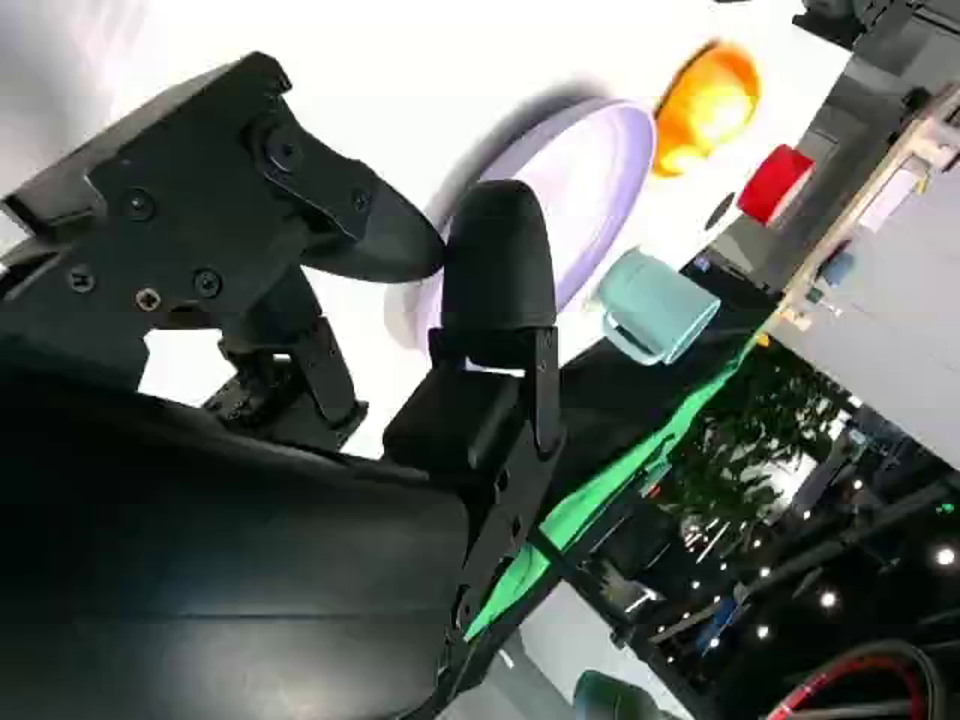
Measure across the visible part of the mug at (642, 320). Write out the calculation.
Real size ~ 9.3 cm
Edge pixels: (622, 351), (675, 271)
Apparent size = sqrt((675 - 622)**2 + (351 - 271)**2) = 96 px
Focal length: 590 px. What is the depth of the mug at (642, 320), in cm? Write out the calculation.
Distance = focal length * real size / apparent size = 590 * 9.3 / 96 = 57.2 cm
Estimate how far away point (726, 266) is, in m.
1.22
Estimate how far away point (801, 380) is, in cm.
388.7
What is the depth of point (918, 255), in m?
2.04
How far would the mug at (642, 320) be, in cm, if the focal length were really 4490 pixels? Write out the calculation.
Distance = focal length * real size / apparent size = 4490 * 9.3 / 96 = 435.0 cm
